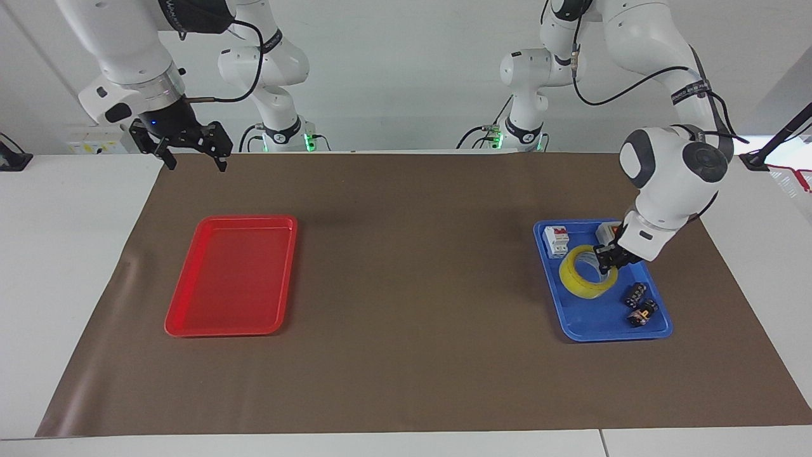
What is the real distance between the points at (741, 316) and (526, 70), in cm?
83.1
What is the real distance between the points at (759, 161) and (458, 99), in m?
1.139
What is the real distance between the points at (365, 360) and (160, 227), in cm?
67.5
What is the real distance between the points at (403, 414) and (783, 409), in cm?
80.7
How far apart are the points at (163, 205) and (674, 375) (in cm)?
135.8
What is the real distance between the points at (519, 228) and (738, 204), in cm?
68.5
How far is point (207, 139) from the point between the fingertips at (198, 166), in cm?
7.5
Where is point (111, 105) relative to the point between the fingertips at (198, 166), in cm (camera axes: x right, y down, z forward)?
-0.7, -4.9, -20.3
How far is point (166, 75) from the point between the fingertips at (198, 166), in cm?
21.3
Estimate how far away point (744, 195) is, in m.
1.180
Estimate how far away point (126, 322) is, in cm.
90.0
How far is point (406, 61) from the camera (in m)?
1.671
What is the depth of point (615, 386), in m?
0.839
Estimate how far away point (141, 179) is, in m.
1.157
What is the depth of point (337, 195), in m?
1.138
